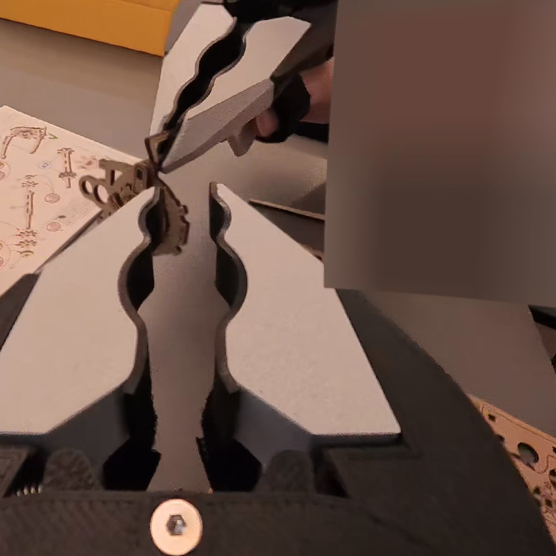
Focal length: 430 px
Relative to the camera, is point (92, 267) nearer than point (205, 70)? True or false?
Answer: true
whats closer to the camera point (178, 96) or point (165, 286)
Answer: point (178, 96)
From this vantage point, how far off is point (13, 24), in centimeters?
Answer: 41cm
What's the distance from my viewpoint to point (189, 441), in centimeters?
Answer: 20cm
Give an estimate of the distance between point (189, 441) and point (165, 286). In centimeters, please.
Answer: 9cm
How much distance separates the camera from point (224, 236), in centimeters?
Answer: 11cm
